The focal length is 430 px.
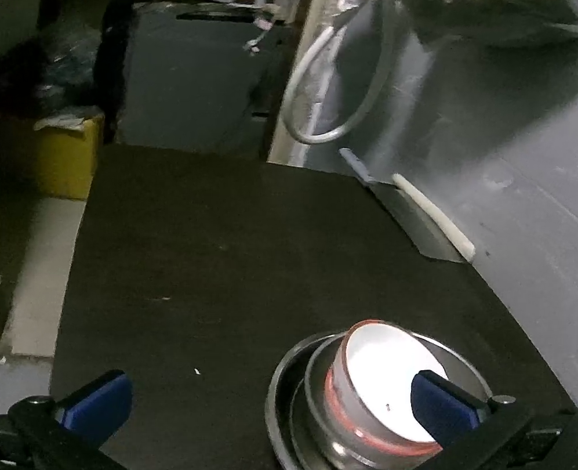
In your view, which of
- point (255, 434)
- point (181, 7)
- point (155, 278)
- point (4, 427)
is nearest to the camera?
point (4, 427)

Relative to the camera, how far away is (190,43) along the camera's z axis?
1.074 metres

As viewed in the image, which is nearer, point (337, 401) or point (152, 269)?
point (337, 401)

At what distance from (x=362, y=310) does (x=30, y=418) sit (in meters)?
0.364

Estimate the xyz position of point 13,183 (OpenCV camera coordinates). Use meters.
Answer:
(-1.181, -0.246, 1.603)

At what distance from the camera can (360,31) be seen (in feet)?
2.555

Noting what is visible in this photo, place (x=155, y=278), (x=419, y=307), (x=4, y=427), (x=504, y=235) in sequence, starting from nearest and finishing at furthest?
(x=4, y=427) → (x=155, y=278) → (x=419, y=307) → (x=504, y=235)

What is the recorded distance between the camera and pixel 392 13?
693 millimetres

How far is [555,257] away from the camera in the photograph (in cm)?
44.2

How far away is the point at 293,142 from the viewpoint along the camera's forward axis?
940mm

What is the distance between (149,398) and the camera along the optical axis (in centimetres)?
26.7

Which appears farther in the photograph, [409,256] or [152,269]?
[409,256]

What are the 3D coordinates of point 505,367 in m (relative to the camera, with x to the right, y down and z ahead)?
(0.229, 0.134, 0.401)

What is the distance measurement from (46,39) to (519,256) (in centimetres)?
191.9

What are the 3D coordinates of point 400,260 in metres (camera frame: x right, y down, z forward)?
(0.136, 0.030, 0.522)

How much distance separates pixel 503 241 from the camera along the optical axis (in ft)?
1.720

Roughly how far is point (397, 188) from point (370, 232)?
0.186 meters

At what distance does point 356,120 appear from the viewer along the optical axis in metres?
0.829

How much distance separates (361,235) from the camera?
0.543 meters

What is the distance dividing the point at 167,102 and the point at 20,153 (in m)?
0.844

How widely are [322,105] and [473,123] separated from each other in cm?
37.6

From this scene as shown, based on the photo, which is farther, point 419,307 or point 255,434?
point 419,307

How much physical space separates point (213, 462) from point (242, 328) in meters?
0.128
